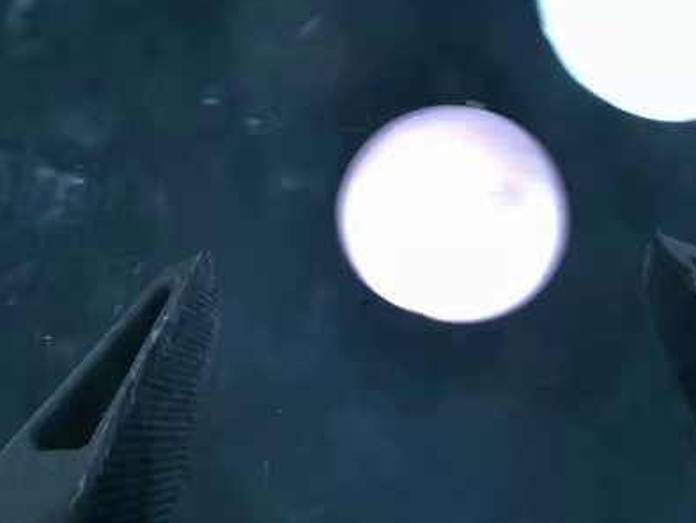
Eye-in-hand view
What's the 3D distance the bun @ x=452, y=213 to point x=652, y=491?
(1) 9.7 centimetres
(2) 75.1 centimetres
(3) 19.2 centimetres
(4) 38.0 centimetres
3
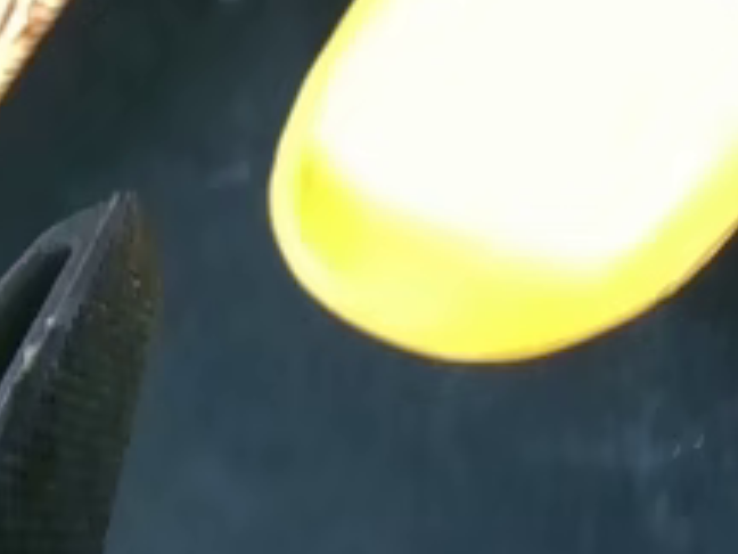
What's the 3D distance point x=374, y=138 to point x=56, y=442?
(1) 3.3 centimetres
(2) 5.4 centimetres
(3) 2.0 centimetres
2
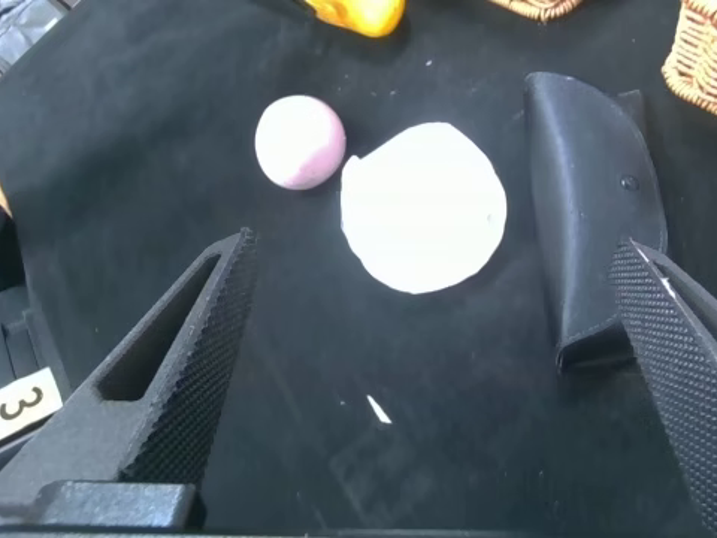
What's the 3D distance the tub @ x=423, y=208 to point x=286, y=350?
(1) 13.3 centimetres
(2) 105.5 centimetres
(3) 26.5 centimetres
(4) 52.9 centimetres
1
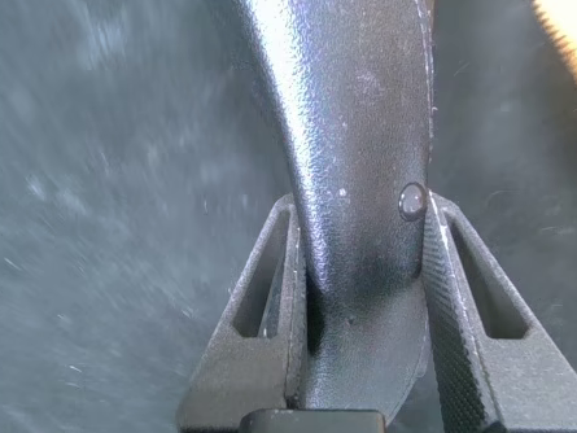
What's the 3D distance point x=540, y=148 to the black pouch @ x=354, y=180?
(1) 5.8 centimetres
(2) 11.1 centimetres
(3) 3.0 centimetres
2
